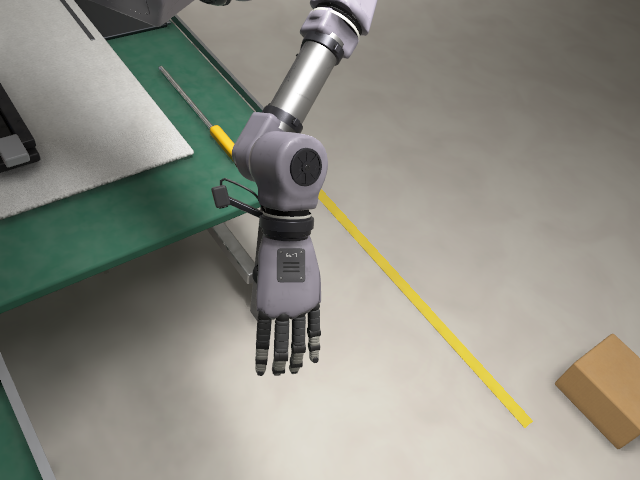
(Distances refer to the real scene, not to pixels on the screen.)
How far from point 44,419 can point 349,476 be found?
104.7 centimetres

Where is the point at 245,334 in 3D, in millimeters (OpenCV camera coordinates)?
(-290, 368, 2323)

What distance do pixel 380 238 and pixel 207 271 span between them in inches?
31.62

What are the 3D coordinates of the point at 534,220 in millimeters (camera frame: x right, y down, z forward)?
(1069, -97, 2972)

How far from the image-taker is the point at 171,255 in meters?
2.514

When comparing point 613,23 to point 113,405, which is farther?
point 613,23

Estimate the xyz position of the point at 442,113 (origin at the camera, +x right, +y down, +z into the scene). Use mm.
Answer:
(705, -728, 3432)

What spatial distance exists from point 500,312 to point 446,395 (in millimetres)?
502

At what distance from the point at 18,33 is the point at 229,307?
1.223 meters

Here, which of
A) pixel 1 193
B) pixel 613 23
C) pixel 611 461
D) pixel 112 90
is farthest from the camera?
pixel 613 23

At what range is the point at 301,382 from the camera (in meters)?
2.228

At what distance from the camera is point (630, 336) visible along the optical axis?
259.2 centimetres

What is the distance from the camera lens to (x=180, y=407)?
2.099 m

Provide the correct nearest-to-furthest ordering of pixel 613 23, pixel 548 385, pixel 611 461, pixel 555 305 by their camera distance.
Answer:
pixel 611 461, pixel 548 385, pixel 555 305, pixel 613 23

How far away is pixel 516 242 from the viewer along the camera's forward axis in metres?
2.856

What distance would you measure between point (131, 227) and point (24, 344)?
0.929m

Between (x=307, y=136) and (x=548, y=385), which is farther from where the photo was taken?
(x=548, y=385)

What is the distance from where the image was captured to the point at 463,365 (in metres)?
2.376

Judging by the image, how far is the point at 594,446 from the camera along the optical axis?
7.328 feet

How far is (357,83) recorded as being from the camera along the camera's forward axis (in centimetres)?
350.0

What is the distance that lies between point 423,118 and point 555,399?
1707 mm

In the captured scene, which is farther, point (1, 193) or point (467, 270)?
point (467, 270)

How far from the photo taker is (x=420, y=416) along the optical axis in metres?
2.209
